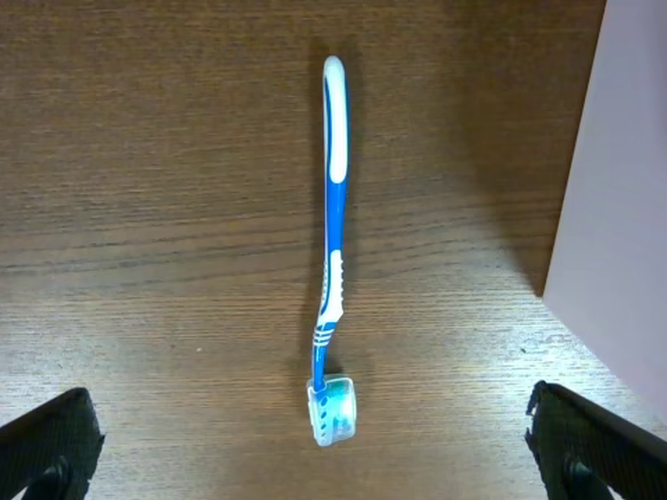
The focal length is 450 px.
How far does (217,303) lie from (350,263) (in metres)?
0.069

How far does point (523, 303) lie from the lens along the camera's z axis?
0.232m

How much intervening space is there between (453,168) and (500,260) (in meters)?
0.053

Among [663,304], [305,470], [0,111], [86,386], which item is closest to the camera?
[663,304]

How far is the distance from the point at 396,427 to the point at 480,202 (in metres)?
0.136

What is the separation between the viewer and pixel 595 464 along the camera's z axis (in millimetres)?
76

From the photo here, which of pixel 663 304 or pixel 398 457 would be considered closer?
pixel 663 304

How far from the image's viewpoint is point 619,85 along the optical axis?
0.172 meters

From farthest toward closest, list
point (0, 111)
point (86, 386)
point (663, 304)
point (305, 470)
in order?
point (305, 470), point (86, 386), point (0, 111), point (663, 304)

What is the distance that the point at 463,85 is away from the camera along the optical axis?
7.49 inches

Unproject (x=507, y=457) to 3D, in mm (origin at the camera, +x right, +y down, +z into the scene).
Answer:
(105, 125, 273)

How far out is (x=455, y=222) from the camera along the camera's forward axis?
0.213 m

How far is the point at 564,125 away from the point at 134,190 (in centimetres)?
19.2

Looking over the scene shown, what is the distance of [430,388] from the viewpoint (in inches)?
9.82

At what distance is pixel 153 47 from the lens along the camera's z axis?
0.177 meters

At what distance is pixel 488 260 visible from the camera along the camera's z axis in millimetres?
222

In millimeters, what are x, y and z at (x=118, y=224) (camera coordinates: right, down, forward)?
(-99, -12, 204)

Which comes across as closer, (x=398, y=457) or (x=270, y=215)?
(x=270, y=215)

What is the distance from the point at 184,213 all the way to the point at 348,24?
0.350 ft

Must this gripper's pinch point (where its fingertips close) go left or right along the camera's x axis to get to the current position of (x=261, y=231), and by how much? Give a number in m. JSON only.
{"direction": "left", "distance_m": 0.029}

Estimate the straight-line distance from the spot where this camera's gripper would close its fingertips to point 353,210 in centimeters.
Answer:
12.5

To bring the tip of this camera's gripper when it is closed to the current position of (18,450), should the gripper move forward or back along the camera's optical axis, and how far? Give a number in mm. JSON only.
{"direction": "back", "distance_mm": 26}

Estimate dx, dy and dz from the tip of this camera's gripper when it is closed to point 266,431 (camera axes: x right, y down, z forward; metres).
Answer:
(-0.035, 0.069, 0.160)

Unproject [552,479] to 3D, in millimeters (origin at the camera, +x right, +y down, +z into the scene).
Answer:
(43, 45, 89)

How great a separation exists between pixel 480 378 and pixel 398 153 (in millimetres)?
134

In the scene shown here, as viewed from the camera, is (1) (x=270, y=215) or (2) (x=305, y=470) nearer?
(1) (x=270, y=215)

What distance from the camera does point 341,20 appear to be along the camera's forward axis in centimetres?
17.8
